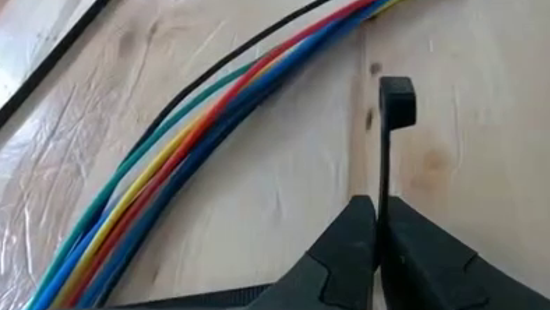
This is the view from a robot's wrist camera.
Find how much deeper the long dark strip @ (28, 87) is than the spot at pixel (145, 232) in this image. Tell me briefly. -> The long dark strip @ (28, 87) is 54 mm farther back.
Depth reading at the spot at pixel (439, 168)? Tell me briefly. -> It's roughly 117 mm from the lens.
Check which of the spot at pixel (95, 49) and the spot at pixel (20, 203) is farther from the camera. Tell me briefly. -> The farther one is the spot at pixel (95, 49).
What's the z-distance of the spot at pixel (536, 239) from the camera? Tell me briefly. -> It's 99 mm away.
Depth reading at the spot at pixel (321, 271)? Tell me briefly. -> Approximately 68 mm.
